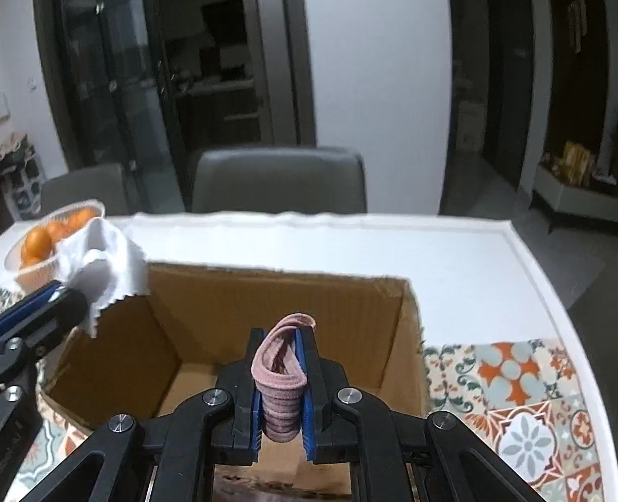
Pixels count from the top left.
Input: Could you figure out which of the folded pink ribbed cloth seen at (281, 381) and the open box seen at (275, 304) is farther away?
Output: The open box.
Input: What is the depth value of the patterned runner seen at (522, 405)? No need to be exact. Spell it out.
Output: Ten inches.
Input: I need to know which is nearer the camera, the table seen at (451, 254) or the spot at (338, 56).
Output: The table seen at (451, 254).
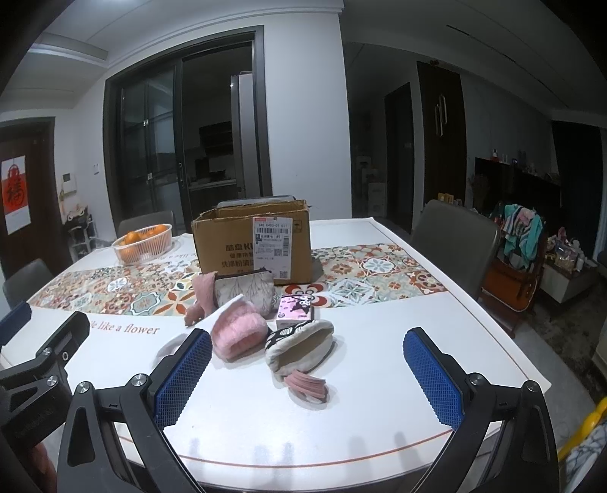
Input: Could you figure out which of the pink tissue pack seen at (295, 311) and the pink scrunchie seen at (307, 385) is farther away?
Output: The pink tissue pack.
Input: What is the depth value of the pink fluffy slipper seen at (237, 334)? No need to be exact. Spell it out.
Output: Eleven inches.
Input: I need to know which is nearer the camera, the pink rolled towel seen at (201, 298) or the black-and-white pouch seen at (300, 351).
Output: The black-and-white pouch.
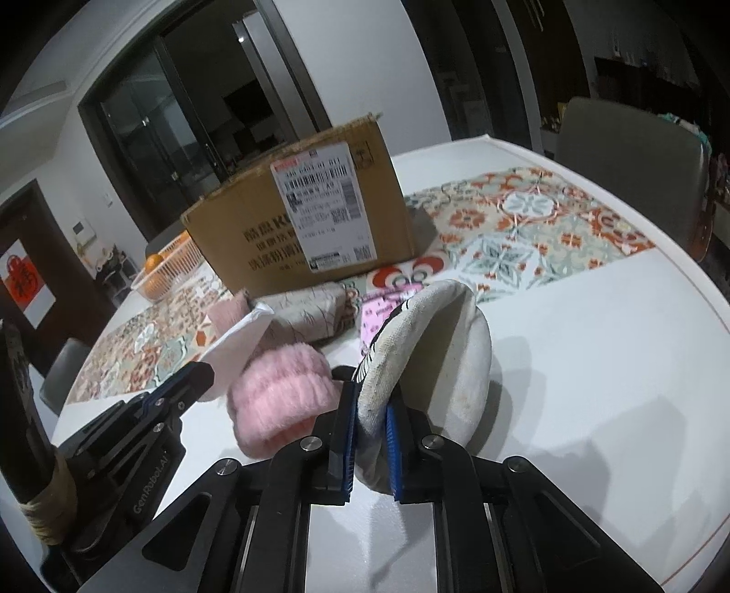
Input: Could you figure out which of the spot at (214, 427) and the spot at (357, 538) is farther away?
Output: The spot at (214, 427).
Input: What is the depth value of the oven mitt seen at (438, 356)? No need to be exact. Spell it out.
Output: Five inches.
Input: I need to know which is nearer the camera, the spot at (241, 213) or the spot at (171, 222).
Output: The spot at (241, 213).
